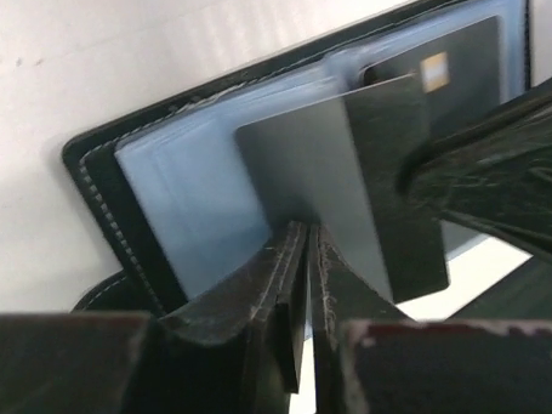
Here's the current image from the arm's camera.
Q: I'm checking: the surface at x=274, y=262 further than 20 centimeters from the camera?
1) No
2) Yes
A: 1
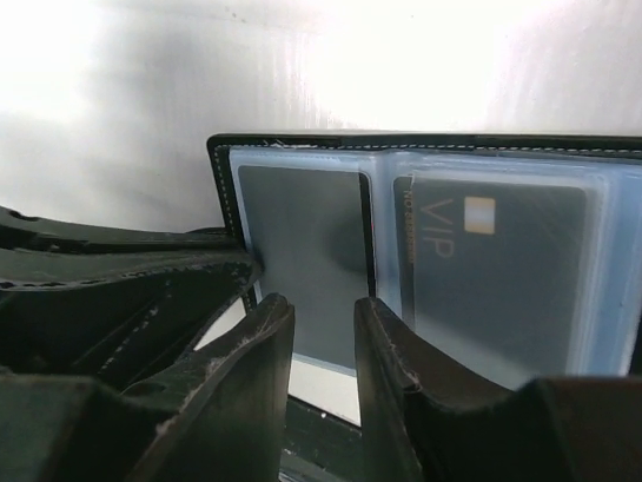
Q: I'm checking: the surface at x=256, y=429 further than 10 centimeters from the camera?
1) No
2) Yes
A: 1
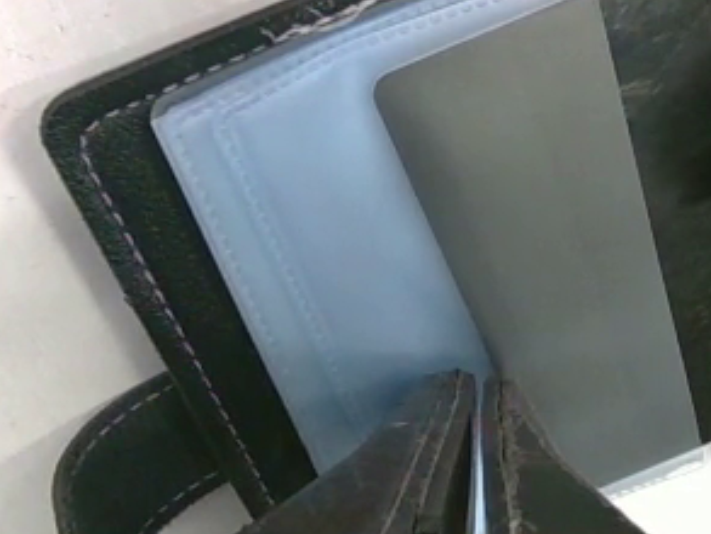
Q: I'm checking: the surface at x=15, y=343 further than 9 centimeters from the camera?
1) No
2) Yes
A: 2
